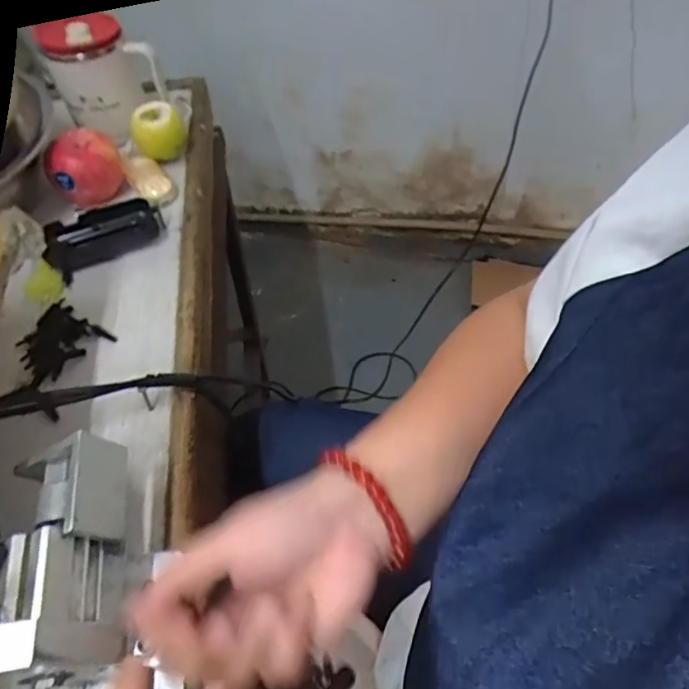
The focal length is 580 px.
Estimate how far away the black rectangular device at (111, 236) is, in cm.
56.6
